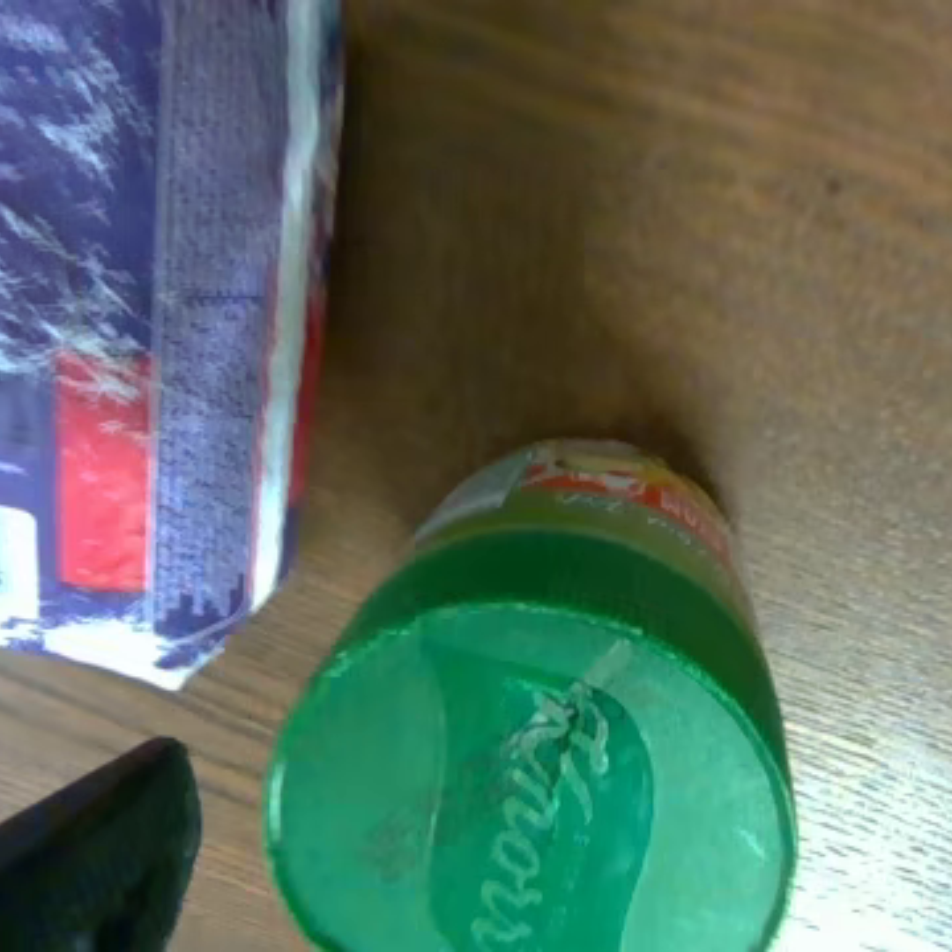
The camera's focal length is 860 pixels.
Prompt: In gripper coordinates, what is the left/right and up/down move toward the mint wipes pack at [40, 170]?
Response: 0.072 m left, 0.061 m up.

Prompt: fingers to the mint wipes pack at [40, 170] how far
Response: 0.105 m.

